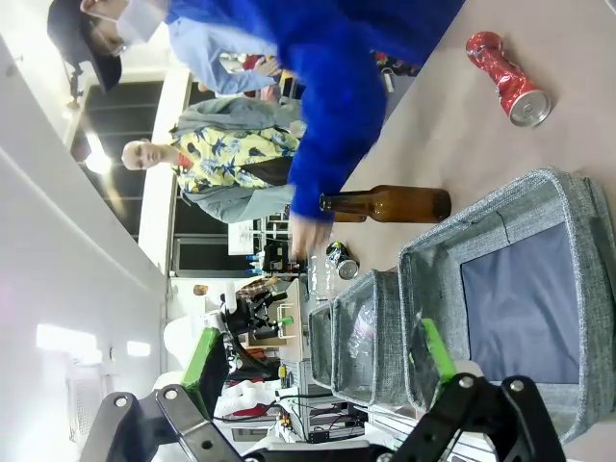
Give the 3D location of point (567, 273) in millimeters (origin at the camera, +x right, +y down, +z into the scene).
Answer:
(252, 35, 272)

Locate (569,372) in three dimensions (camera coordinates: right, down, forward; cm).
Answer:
(25.5, 13.1, 25.5)

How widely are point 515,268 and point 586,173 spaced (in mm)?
138

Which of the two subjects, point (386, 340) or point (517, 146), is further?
point (386, 340)

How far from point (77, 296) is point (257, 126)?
7.467ft

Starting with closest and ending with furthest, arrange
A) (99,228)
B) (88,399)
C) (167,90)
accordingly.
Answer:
(88,399) < (99,228) < (167,90)

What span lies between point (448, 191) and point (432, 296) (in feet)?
0.524

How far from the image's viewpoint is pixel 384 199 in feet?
1.559

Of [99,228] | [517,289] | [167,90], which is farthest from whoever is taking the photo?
[167,90]

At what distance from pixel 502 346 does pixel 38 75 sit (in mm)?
3772

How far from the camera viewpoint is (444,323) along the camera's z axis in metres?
0.464

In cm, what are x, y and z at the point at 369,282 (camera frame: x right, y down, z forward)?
(10.8, 7.9, 61.1)

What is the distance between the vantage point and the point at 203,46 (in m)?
1.089

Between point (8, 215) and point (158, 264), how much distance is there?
3.606 metres

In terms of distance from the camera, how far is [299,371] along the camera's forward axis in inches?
87.03

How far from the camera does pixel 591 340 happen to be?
18.5cm

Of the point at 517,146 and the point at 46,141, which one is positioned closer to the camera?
the point at 517,146

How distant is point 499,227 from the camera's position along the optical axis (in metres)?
0.371

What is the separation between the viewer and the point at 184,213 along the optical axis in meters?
5.650

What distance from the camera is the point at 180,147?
1421mm

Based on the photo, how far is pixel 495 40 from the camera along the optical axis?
1.052ft

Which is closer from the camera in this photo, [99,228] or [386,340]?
[386,340]

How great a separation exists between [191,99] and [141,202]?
1.876 meters
